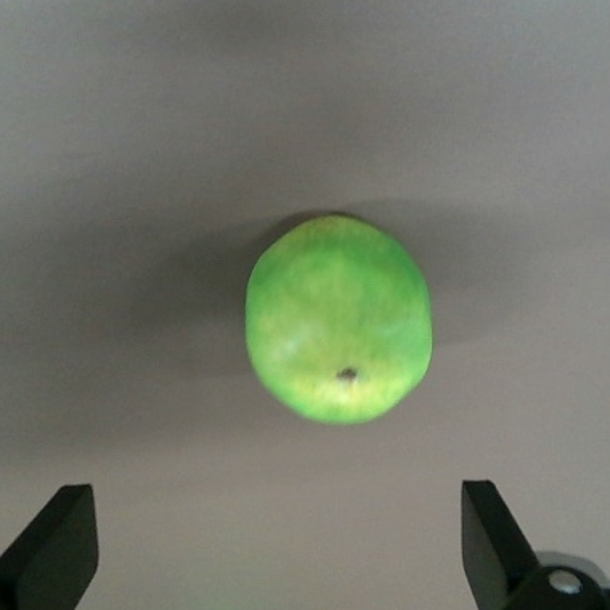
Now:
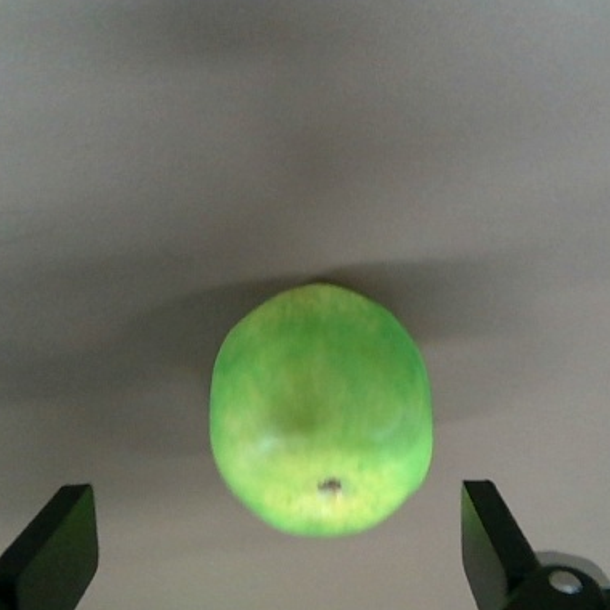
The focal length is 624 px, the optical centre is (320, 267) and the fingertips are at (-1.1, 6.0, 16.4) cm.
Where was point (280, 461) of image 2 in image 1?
[306, 352]
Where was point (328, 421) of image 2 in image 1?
[346, 318]
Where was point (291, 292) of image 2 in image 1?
[312, 221]
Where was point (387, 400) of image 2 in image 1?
[395, 302]
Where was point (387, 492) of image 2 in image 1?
[395, 379]
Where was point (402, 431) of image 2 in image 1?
[407, 328]
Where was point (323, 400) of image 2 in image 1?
[342, 301]
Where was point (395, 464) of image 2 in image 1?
[401, 356]
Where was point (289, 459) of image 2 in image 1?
[314, 350]
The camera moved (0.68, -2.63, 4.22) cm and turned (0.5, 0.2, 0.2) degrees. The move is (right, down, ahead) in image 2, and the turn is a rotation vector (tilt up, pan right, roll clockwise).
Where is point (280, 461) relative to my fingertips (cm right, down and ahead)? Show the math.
Match in image 1: (306, 352)
Lens distortion: small
Corrected for the turn = (306, 352) rotated by (-0.5, -0.2, -0.2) degrees = (304, 358)
Parallax in y = 358 − 461 = -103 px
Pixels from centre = 358 − 267 = 91 px
Depth = (focal length × move down − pixels from centre × move ahead) / parallax = (624 × (-2.63) − 91 × 4.22) / (-103) = (-1641.12 − 384.02) / (-103) = -2025.14 / (-103) = 19.7 cm
Right of the camera = (x − centre x) × depth / focal length = (280 − 320) × 19.7 / 624 = -1.3 cm
Down from the camera = (y − centre y) × depth / focal length = (461 − 267) × 19.7 / 624 = 6.1 cm
Offset = (right, down, depth) − fingertips = (-1.3, 6.1, 19.7) − (-1.1, 6.0, 16.4) = (-0.2, 0.1, 3.3) cm
Between the fingers? no
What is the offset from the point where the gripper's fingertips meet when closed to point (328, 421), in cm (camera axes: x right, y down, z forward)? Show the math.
Match in image 1: (346, 318)
Lens distortion: small
Corrected for the turn = (346, 318) rotated by (-0.5, -0.2, -0.2) degrees = (344, 323)
Parallax in y = 323 − 421 = -98 px
Pixels from centre = 323 − 267 = 56 px
Depth = (focal length × move down − pixels from centre × move ahead) / parallax = (624 × (-2.63) − 56 × 4.22) / (-98) = (-1641.12 − 236.32) / (-98) = -1877.44 / (-98) = 19.2 cm
Right of the camera = (x − centre x) × depth / focal length = (328 − 320) × 19.2 / 624 = 0.2 cm
Down from the camera = (y − centre y) × depth / focal length = (421 − 267) × 19.2 / 624 = 4.7 cm
Offset = (right, down, depth) − fingertips = (0.2, 4.7, 19.2) − (-1.1, 6.0, 16.4) = (1.3, -1.3, 2.8) cm
Between the fingers? no
